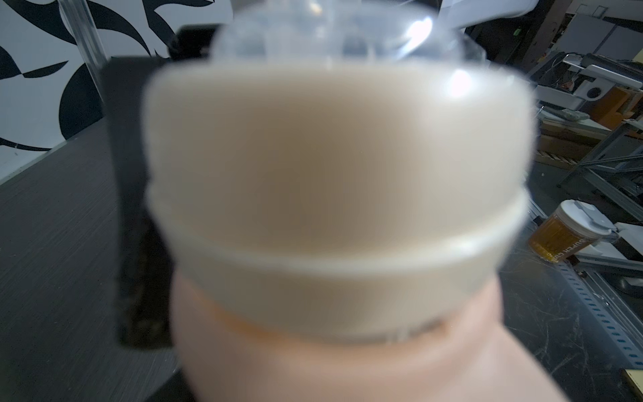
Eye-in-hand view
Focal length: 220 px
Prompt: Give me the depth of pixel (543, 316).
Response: 44.0cm

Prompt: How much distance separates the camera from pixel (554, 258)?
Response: 54.7cm

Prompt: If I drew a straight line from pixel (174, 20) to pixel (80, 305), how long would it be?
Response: 60.3cm

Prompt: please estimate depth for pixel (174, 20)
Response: 55.6cm

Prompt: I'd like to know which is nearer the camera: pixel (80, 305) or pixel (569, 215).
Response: pixel (80, 305)

